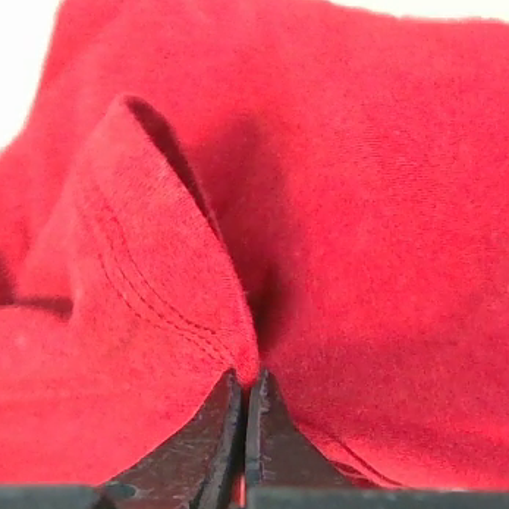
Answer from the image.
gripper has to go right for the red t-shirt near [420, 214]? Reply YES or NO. YES
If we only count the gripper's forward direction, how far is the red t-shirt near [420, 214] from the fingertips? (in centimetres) 5.5
